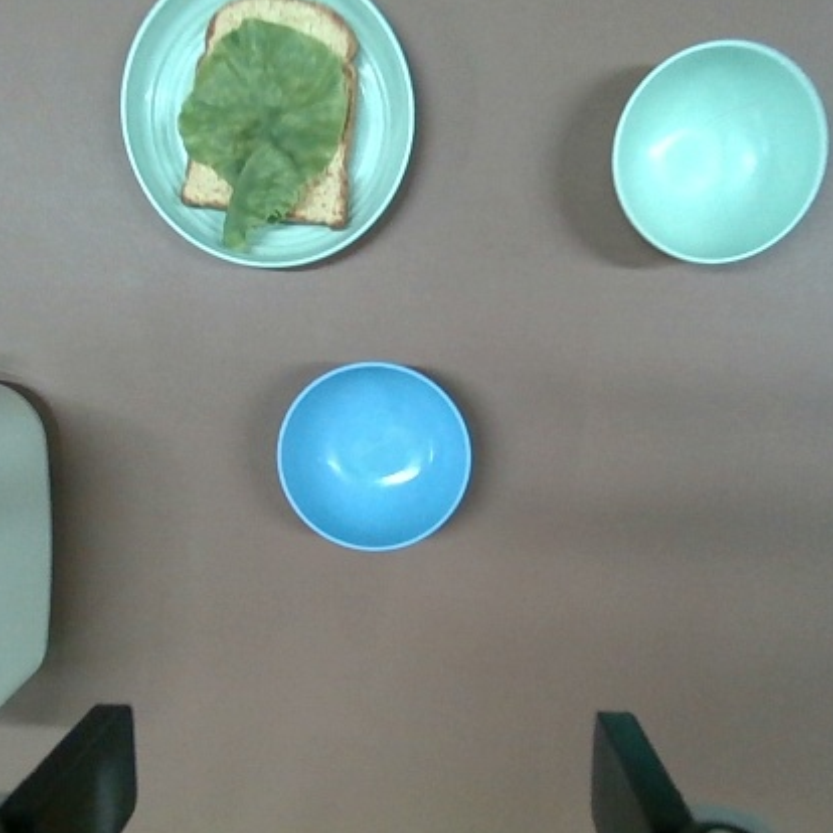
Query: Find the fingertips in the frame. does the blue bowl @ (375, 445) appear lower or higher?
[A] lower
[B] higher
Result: [B]
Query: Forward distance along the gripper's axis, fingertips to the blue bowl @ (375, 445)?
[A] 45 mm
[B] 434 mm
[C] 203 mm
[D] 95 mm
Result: [B]
